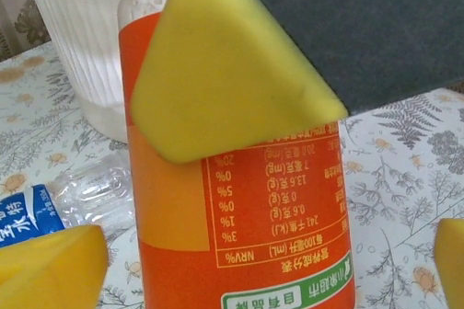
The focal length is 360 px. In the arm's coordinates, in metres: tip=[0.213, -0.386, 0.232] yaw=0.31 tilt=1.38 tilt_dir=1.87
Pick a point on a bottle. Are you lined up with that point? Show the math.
Bottle: pixel (239, 237)
Going straight down, the gripper lands at: (267, 240)
Gap right in the image ≈ -0.007 m
Gap up in the image ≈ -0.010 m
Image right, in the arm's axes = (cos(yaw), sin(yaw)) = (cos(0.31), sin(0.31)) = (0.952, 0.305)
Image up, in the arm's axes = (-sin(yaw), cos(yaw)) = (-0.305, 0.952)
Move = gap right * image right + gap up * image up = -0.007 * (0.952, 0.305) + (-0.010) * (-0.305, 0.952) = (-0.004, -0.012) m
New position = tip + move = (0.213, -0.386) + (-0.004, -0.012) = (0.209, -0.398) m
Distance to move = sqrt((-0.004)^2 + (-0.012)^2) = 0.013 m
Lined up (within 0.02 m)? 0.013 < 0.02, so yes
